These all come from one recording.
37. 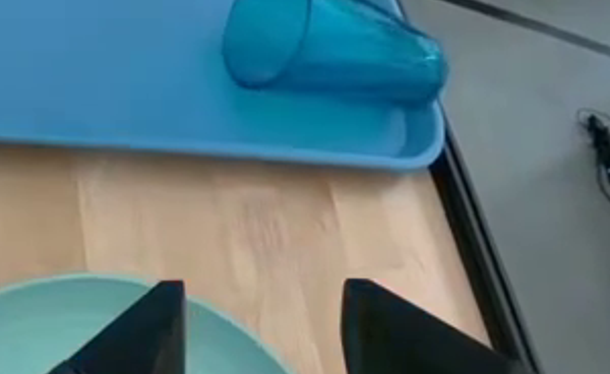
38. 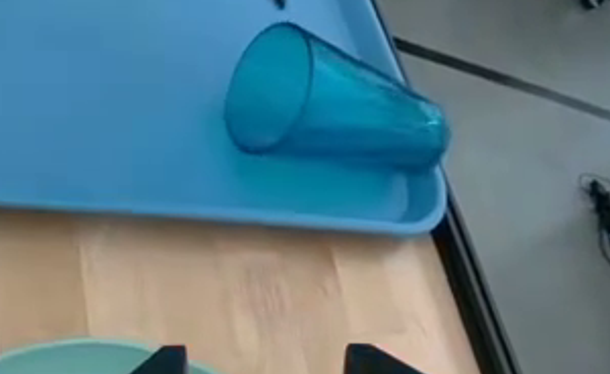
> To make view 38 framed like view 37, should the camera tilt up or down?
Down.
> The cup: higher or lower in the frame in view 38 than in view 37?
Lower.
